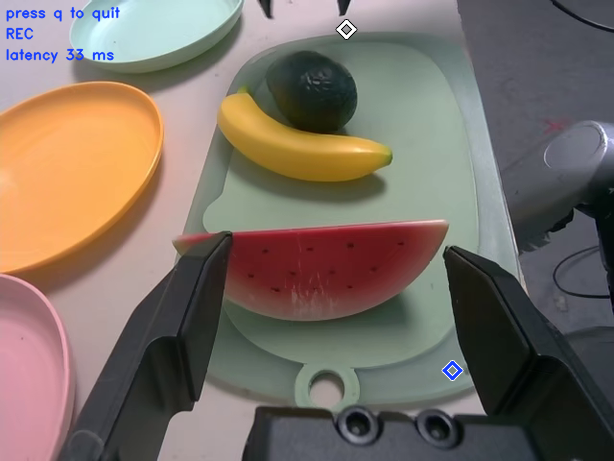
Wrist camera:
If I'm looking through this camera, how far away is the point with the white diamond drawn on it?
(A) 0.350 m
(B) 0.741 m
A
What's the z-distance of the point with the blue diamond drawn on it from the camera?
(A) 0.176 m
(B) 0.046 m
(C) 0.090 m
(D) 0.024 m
A
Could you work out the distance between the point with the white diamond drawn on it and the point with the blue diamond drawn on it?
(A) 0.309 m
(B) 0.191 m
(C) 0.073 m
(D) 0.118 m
A
